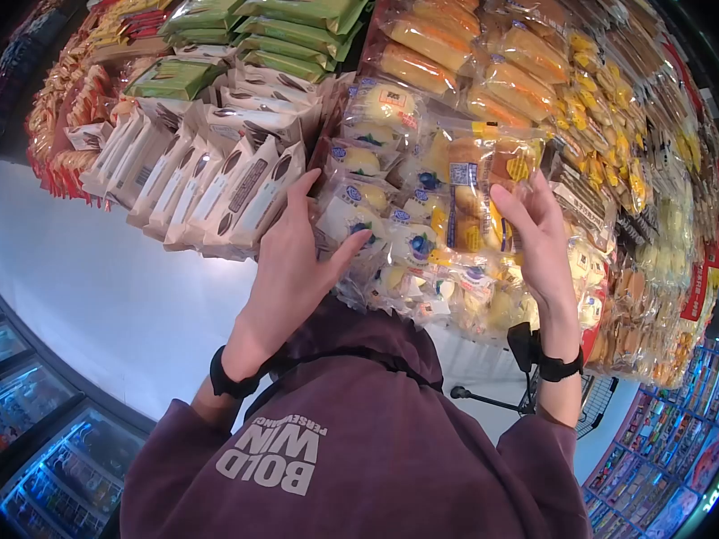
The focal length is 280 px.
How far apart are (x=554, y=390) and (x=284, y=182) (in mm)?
381

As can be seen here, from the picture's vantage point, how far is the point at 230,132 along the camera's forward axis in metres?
0.27

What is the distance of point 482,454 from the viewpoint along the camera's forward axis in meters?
0.20

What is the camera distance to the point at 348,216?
261 millimetres

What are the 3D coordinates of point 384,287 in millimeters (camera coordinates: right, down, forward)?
(30, 22, 336)

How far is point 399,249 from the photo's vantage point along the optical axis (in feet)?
1.02

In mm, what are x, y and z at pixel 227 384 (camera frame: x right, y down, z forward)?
(-136, 118, 246)

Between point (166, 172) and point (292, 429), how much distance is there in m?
0.29

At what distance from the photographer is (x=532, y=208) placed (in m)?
0.21

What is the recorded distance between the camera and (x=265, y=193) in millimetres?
253

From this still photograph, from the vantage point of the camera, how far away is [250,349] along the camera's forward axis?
9.09 inches

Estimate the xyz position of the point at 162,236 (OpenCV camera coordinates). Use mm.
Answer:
(-216, -38, 247)

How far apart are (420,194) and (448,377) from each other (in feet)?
4.27

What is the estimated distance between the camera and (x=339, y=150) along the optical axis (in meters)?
0.29

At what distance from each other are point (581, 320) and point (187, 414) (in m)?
0.62

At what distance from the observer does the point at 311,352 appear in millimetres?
383

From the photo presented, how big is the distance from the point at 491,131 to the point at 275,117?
0.21 m

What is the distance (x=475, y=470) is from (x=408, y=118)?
34.8 cm
